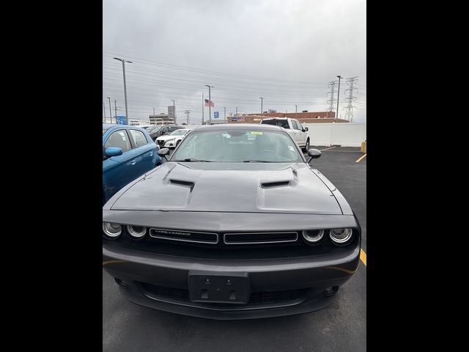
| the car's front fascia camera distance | 2.09 metres. |
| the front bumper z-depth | 2.06 metres. |
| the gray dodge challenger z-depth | 2.10 metres. |
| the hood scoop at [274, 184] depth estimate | 2.69 metres. |
